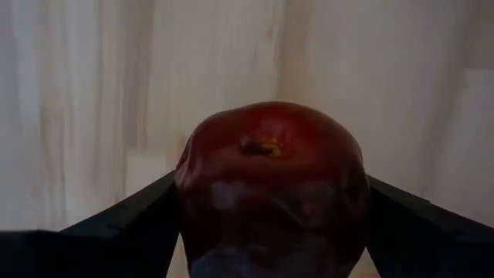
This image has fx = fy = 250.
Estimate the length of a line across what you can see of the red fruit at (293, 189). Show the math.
Physical size ≈ 6.7 cm
Edges: (177, 189), (369, 189)
Size in the image = 369 − 177 = 192 px
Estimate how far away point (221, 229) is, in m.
0.081
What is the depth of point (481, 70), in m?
0.182
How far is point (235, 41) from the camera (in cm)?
20.5
